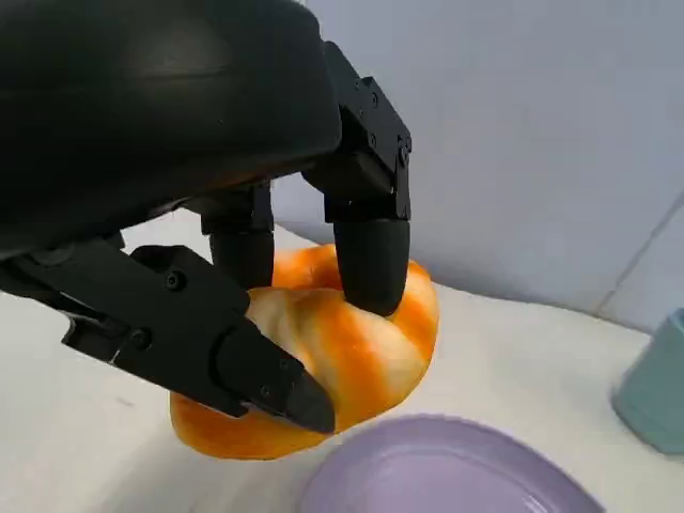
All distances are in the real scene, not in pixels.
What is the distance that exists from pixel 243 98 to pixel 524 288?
0.47m

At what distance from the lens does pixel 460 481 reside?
0.26 m

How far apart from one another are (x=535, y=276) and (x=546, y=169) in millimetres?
129

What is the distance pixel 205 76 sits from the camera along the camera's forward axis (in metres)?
0.06

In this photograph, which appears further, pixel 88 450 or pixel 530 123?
pixel 530 123

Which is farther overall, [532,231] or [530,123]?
[532,231]

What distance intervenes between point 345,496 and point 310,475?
28mm

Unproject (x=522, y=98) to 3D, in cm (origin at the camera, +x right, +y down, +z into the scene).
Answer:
(15.2, -13.9, 36.5)

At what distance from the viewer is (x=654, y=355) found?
0.33 m

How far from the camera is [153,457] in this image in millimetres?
241

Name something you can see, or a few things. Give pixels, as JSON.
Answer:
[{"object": "bread", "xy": [353, 354]}]

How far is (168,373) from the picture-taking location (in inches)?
3.32

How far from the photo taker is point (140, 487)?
22.5 cm

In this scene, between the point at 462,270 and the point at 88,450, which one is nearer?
the point at 88,450

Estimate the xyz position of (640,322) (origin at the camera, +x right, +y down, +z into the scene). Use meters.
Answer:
(0.335, 0.074, 0.476)

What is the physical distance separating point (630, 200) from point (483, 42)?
20.9 centimetres

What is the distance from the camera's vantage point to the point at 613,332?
1.546 feet

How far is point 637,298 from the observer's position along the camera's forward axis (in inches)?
18.11
